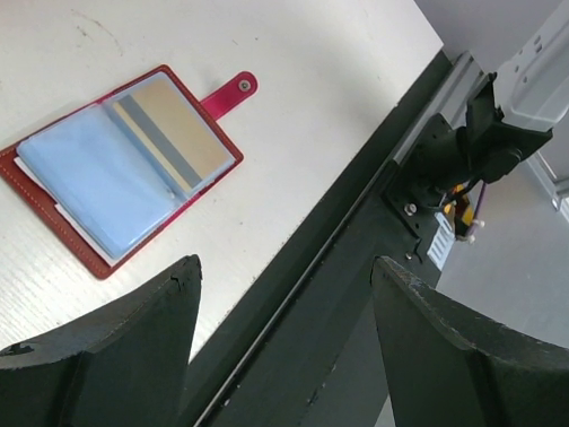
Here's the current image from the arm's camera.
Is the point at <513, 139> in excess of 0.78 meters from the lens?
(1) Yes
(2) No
2
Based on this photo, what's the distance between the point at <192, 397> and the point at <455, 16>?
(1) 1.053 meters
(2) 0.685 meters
2
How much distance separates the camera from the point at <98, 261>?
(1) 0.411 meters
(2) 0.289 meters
2
